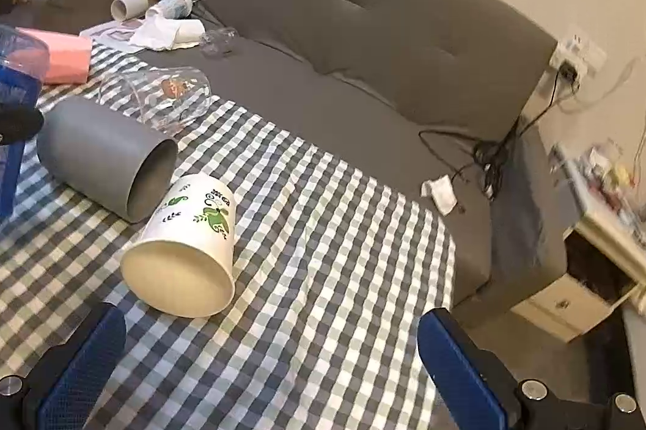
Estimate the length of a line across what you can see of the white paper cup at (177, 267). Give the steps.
Physical span ≈ 9.4 cm
Opposite edges: (177, 316), (178, 179)
Span in the image = sqrt((178 - 177)^2 + (316 - 179)^2) = 137 px
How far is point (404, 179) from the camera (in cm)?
79.5
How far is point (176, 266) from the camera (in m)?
0.22
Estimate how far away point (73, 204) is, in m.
0.27
